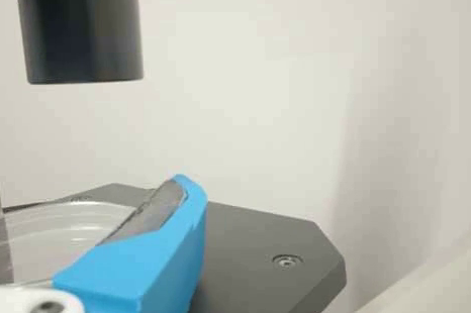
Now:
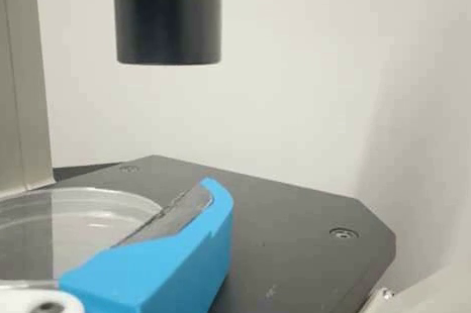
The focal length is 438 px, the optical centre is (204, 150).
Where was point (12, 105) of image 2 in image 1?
out of view
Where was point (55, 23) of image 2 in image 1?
hidden
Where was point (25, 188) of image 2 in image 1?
out of view
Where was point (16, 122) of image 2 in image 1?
out of view
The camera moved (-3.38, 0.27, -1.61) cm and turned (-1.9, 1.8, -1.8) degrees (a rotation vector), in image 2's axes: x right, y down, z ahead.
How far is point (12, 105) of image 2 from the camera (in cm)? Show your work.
In image 1: out of view, so can't triangulate
Estimated depth ≈ 25.5 cm
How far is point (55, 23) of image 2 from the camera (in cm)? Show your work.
In image 1: hidden, so can't triangulate
Estimated depth ≈ 66.6 cm
